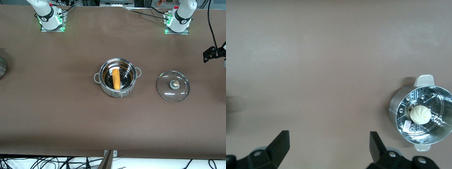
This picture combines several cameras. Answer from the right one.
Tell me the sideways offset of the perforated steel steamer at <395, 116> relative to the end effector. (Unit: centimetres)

right 23cm

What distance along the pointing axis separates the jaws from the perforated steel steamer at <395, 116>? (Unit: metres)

0.35m

